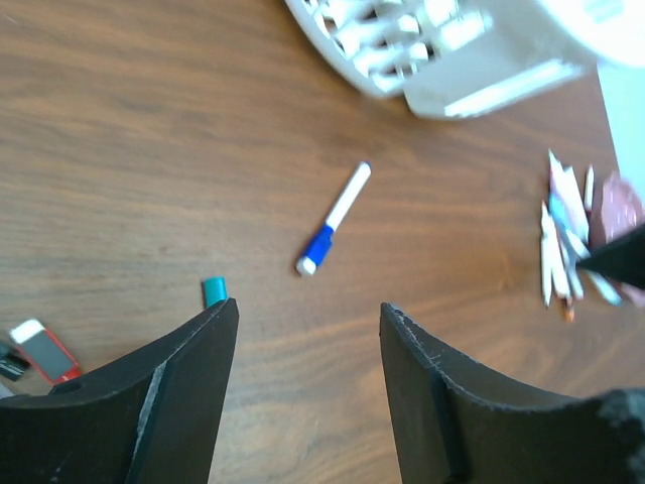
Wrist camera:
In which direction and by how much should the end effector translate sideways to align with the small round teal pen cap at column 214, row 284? Left by 5.9cm
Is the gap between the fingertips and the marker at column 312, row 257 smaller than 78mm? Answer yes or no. No
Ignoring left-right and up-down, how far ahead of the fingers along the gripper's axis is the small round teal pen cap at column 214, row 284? 5.7cm
